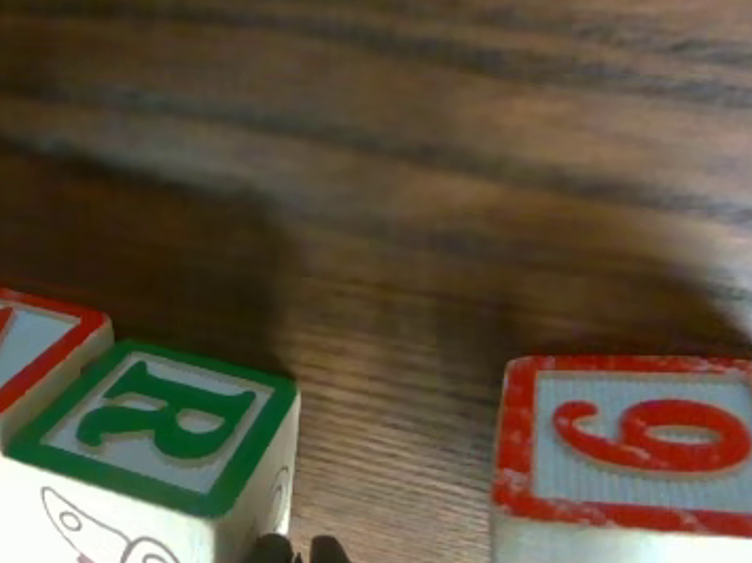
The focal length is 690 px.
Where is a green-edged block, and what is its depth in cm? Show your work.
Pixel: (157, 432)
Edge pixels: (58, 396), (263, 453)
Span in the image = √((263 - 58)² + (453 - 396)²) = 213 px
True span ≈ 2.9 cm
Depth = focal length · true span / span in the image = 690 · 2.9 / 213 = 9.4 cm
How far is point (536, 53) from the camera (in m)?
0.071
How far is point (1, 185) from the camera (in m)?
0.100
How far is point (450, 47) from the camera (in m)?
0.073
